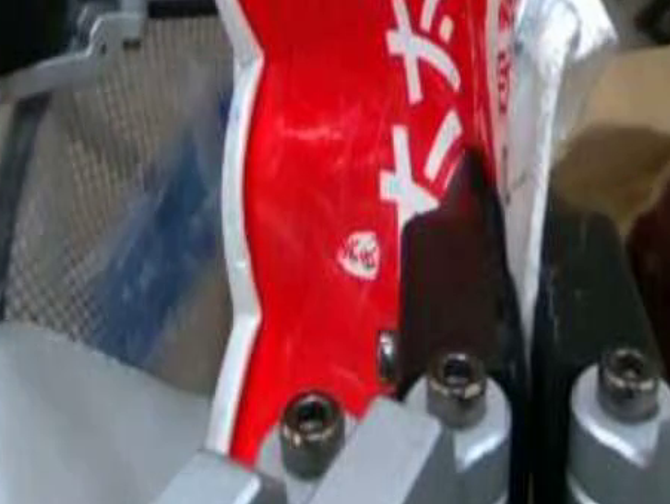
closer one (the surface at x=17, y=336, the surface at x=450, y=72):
the surface at x=450, y=72
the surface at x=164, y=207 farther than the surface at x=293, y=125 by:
0.110 m
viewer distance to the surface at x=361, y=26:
0.151 m
